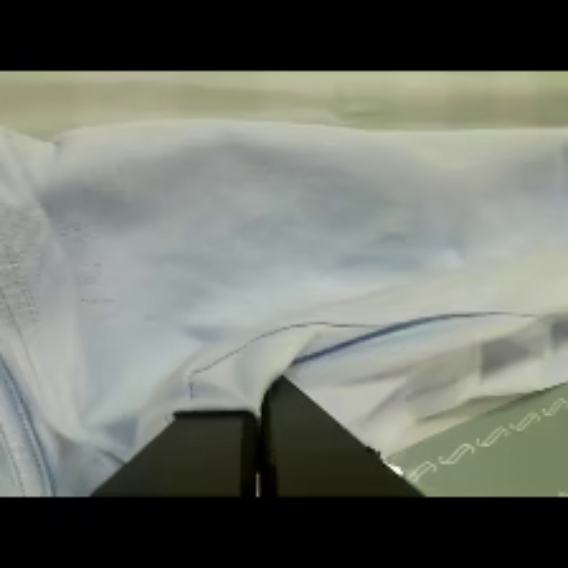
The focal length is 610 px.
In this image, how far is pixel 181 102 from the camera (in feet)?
0.761

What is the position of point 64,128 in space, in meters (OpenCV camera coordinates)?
(-0.069, -0.057, 0.210)

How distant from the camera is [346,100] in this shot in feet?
0.909

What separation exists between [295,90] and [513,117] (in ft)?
0.509

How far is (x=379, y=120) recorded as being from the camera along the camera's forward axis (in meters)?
0.289

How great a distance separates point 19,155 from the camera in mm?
200

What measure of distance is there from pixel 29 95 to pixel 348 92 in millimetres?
141

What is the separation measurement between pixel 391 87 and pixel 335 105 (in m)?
0.037

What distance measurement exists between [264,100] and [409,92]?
0.087 m

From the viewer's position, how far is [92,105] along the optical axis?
21.4 cm

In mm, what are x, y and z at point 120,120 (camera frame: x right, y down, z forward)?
(-52, -63, 220)

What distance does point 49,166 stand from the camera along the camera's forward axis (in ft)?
0.676

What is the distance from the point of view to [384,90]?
0.289 metres

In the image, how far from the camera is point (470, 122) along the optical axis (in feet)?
1.071

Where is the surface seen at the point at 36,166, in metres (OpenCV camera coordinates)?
(-0.076, -0.043, 0.204)

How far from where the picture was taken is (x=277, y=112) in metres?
0.257
